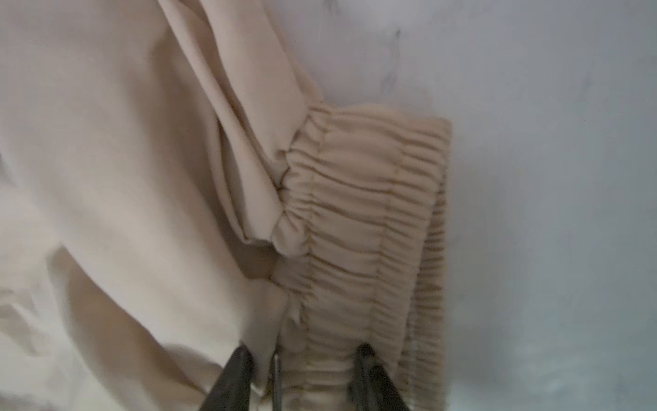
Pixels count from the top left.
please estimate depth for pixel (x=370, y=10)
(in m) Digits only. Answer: 0.087
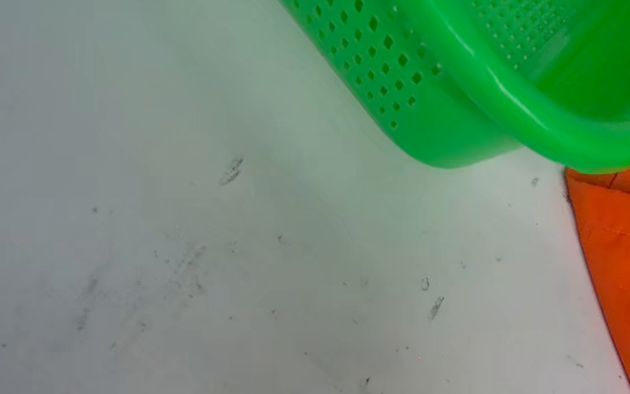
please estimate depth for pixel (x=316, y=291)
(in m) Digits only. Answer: 0.185
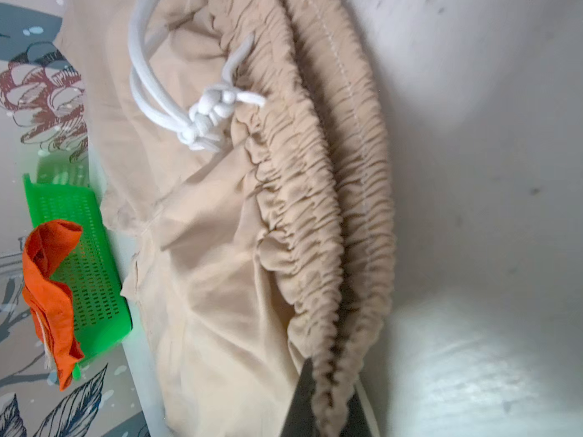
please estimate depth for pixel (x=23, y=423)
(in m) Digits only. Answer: 0.706
